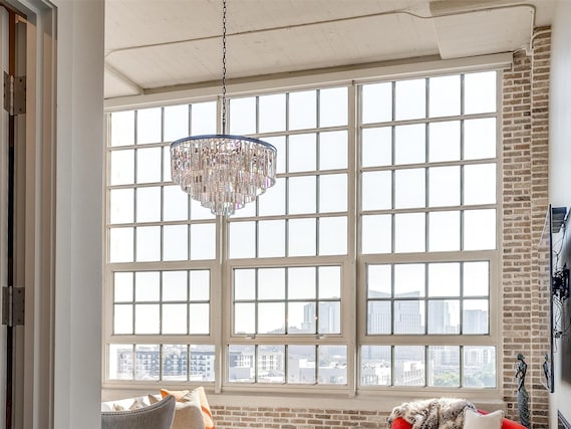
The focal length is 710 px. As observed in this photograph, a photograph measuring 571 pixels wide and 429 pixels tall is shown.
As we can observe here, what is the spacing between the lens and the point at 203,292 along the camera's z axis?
708cm

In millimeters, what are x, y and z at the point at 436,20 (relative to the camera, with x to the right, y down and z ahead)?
(1154, -1485, 5464)

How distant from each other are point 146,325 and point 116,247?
2.89 feet

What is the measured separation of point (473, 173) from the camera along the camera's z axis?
641 centimetres

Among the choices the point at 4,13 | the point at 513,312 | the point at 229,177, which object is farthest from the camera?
the point at 513,312

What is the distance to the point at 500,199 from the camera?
6.25 metres

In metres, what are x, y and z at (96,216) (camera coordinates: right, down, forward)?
(-0.66, 0.01, 2.49)

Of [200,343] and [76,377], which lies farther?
[200,343]

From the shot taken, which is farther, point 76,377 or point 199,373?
point 199,373

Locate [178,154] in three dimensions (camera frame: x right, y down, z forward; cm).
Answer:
(-75, -42, 500)

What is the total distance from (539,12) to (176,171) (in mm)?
3006

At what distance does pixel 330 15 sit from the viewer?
564 centimetres

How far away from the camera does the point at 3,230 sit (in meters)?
2.20

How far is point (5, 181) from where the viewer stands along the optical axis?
2223mm

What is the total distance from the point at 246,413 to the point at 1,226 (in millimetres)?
4877

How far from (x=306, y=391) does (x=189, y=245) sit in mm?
1856

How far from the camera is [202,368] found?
699 cm

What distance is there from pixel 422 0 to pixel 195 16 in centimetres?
176

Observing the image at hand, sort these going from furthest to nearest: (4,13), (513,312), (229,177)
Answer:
(513,312) > (229,177) > (4,13)

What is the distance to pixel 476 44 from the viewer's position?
19.7ft

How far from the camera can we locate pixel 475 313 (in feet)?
20.6

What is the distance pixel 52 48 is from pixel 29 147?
0.33 m

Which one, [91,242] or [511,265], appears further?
[511,265]
